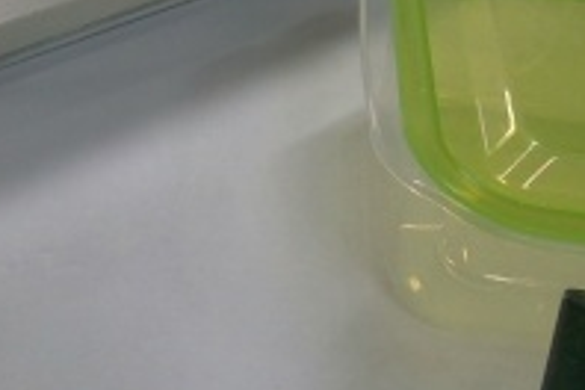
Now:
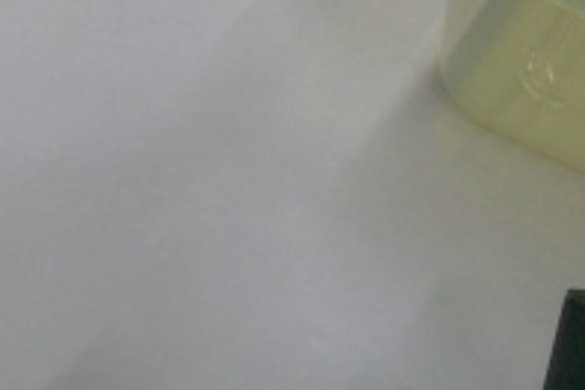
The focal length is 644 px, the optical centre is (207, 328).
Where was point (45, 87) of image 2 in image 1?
[311, 178]
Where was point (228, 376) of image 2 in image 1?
out of view
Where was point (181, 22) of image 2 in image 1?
hidden
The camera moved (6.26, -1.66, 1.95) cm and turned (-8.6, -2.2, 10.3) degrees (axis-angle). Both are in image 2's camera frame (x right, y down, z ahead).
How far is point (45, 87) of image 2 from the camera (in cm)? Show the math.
Match in image 1: (311, 178)
Lens distortion: small
Corrected for the turn = (311, 178) rotated by (8.6, 2.2, -10.3) degrees = (303, 51)
Disparity in x = 303 - 45 = 258 px
Pixels from centre = 303 - 207 = 96 px
Depth = (focal length * move right - pixels from centre * move ahead) / disparity = (644 * 6.26 - 96 * 1.95) / 258 = (4031.44 - 187.2) / 258 = 3844.24 / 258 = 14.9 cm
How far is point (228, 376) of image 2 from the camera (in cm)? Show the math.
Match in image 1: out of view, so can't triangulate
Depth by eye ≈ 12.0 cm
